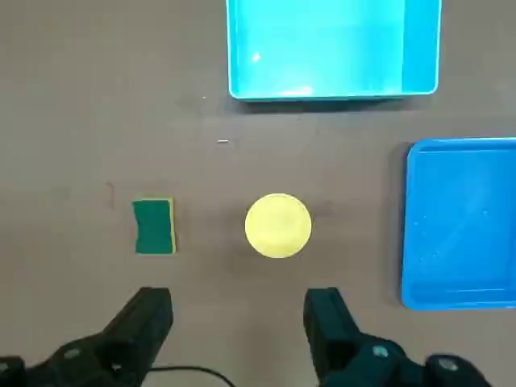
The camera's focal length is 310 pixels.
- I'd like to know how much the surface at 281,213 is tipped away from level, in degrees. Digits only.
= 12
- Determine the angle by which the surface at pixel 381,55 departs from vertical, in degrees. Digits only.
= 90
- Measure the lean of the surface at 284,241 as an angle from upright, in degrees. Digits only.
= 74
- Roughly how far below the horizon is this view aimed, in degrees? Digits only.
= 82
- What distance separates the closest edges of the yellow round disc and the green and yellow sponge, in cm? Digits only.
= 13.7
